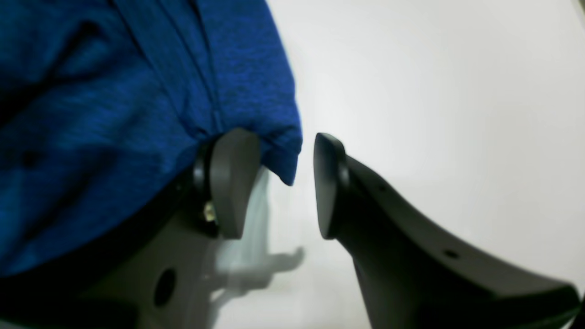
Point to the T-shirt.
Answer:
[137, 92]

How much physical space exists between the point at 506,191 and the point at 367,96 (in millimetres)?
171

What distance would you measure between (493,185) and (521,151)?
0.047 m

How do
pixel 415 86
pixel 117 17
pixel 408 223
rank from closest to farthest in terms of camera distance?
pixel 408 223 → pixel 117 17 → pixel 415 86

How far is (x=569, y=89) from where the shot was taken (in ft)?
0.810

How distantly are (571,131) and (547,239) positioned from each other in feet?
0.377

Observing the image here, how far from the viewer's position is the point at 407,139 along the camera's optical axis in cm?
17.8

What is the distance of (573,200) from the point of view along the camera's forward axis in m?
0.269

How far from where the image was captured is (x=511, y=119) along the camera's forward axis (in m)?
0.218

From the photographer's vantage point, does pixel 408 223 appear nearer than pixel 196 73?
Yes

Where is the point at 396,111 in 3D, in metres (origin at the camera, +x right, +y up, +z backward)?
(0.071, 0.037, -0.172)

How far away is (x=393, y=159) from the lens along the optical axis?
0.174m

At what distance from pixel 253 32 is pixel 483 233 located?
244 mm

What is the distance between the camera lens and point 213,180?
0.081 meters

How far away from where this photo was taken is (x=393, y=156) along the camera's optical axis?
0.174 meters

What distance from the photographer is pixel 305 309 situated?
161mm

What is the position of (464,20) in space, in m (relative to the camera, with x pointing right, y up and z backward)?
(0.132, 0.111, -0.190)

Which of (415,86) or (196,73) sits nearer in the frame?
(196,73)
